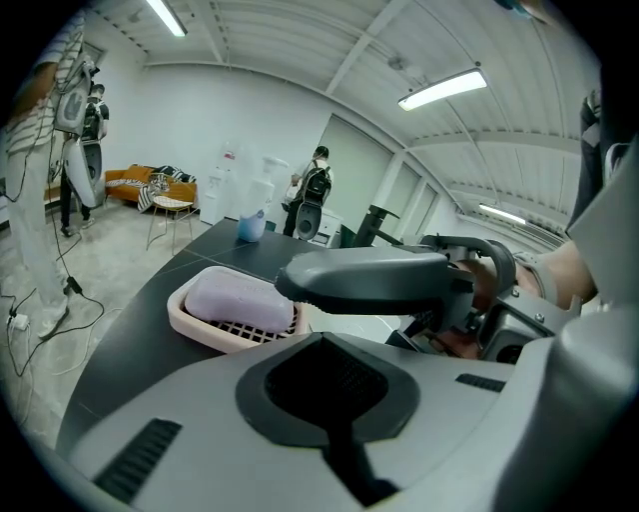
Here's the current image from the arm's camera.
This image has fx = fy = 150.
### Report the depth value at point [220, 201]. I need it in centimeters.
Somewhere near 208.4 centimeters.

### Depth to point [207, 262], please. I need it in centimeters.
It's roughly 19.1 centimeters from the lens.

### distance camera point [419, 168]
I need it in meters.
2.889 meters or so.

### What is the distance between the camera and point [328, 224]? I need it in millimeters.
2477 millimeters.

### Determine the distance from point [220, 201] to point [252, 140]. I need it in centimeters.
It's about 116.6 centimeters.

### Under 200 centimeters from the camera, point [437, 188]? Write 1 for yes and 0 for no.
0

